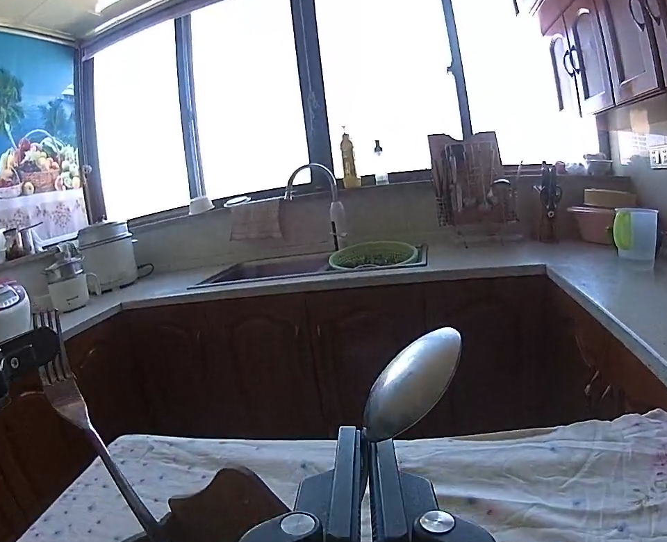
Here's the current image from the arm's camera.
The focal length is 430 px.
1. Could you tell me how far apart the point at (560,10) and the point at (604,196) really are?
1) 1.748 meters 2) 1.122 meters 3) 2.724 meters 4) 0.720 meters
4
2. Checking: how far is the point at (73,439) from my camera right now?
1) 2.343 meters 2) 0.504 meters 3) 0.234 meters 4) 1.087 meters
4
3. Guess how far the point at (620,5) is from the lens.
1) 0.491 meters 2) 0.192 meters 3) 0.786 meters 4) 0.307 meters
3
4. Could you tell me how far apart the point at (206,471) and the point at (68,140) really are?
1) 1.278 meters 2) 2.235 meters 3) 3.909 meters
2
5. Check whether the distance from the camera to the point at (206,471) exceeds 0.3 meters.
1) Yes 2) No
1
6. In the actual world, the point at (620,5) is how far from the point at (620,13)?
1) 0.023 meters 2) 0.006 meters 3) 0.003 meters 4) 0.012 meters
1
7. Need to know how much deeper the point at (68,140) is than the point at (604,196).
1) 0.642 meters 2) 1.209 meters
1
